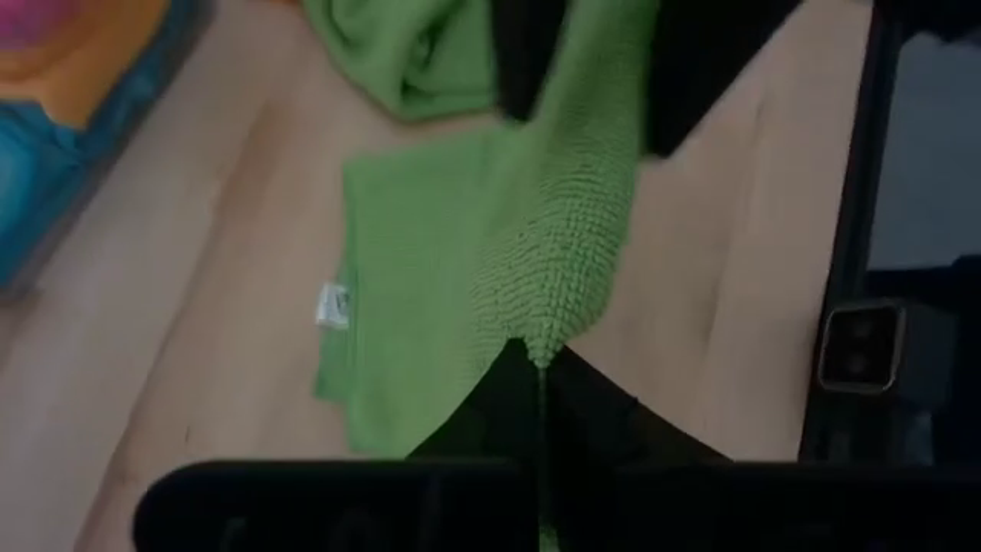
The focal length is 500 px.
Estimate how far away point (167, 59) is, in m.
0.279
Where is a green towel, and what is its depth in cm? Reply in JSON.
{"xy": [506, 229], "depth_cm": 12.4}
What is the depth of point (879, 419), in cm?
23.4
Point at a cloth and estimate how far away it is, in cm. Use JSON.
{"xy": [406, 46], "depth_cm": 26.0}
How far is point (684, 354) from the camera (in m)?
0.269
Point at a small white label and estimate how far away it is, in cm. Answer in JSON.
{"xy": [334, 299], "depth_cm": 26.6}
